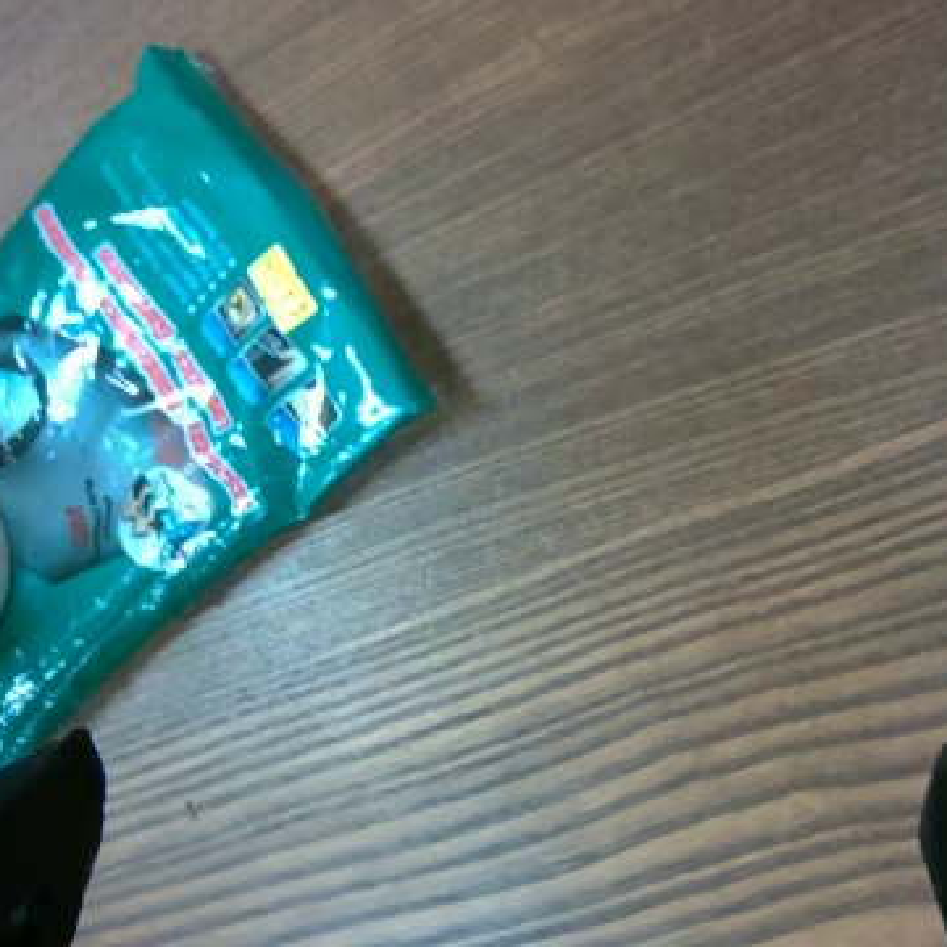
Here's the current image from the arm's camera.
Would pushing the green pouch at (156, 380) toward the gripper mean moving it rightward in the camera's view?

Yes.

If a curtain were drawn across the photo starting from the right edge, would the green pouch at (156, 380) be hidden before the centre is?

No.

